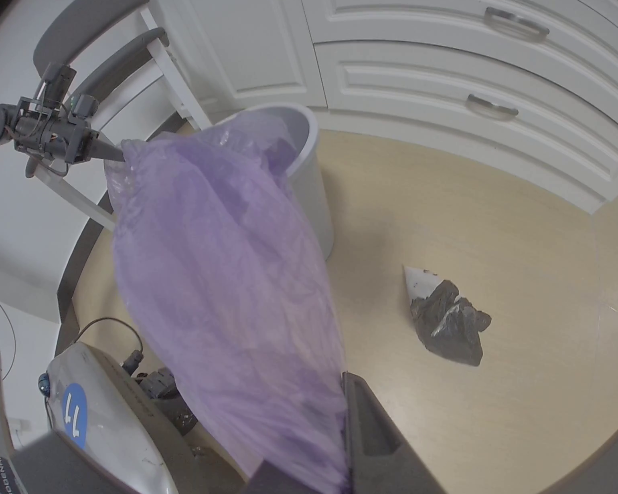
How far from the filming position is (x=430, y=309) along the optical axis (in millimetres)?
195

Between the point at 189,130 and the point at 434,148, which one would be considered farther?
the point at 189,130

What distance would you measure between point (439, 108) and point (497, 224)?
0.284 meters

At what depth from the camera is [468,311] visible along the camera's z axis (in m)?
0.196

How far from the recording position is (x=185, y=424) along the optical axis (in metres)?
0.295

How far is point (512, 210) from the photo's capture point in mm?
333

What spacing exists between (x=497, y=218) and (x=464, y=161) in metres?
0.182

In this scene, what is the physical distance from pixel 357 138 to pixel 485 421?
711 millimetres

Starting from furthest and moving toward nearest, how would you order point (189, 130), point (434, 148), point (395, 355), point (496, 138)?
point (189, 130) → point (434, 148) → point (496, 138) → point (395, 355)

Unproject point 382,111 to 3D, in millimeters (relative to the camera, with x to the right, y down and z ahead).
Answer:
(173, -341, 452)

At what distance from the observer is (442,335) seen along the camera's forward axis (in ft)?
0.534

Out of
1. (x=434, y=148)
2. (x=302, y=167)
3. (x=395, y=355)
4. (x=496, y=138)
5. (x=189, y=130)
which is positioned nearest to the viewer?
(x=302, y=167)

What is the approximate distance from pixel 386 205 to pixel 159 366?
64.8cm

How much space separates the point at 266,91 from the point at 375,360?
29.73 inches

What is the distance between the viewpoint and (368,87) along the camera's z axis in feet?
1.366

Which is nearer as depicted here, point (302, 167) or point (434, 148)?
point (302, 167)

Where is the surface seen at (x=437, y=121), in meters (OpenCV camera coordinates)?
(0.287, -0.302, 0.392)

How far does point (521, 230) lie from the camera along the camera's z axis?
0.308m

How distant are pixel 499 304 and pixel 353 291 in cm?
27.2

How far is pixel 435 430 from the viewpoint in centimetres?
21.3

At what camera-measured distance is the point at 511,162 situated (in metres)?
0.347

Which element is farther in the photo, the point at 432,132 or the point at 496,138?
the point at 432,132

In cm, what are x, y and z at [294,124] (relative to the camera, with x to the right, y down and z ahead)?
(-2.3, -17.1, 27.2)
